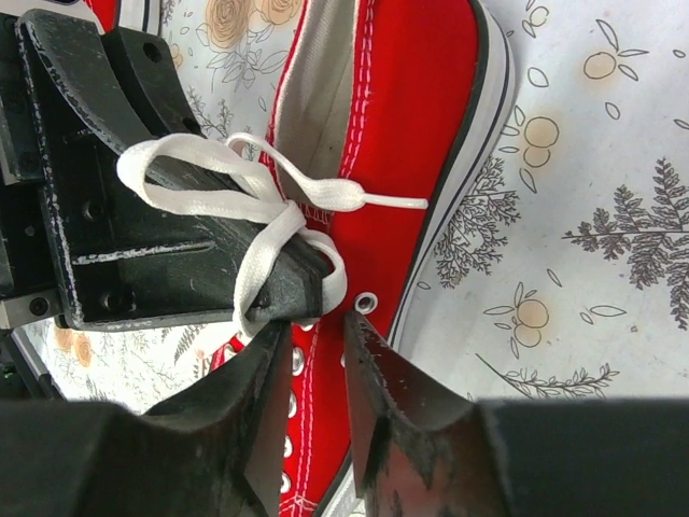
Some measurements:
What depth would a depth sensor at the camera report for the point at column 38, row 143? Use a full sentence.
The point at column 38, row 143 lies at roughly 0.141 m from the camera.
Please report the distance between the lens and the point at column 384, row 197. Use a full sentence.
In camera coordinates, the point at column 384, row 197 has a depth of 0.134 m.
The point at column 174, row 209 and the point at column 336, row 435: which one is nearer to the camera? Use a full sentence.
Comparing how far the point at column 174, row 209 and the point at column 336, row 435 are from the camera, the nearer is the point at column 174, row 209.
